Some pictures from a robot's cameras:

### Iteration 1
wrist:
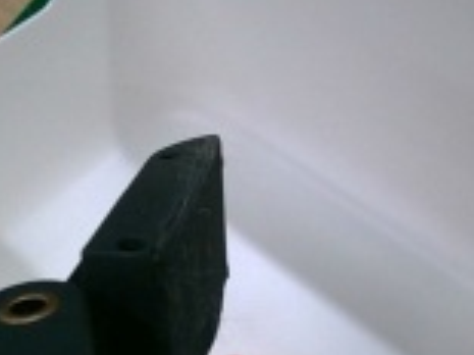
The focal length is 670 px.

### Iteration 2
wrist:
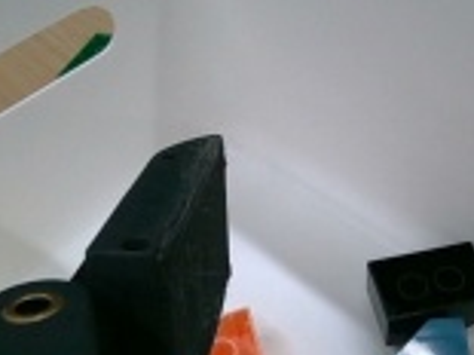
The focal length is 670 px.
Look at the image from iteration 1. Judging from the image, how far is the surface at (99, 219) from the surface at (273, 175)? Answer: Close to 8.3 cm.
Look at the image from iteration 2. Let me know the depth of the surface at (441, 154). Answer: Looks like 26.5 cm.
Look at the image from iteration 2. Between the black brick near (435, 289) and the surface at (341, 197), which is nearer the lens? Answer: That's the black brick near (435, 289).
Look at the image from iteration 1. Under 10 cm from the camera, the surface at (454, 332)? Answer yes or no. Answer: no
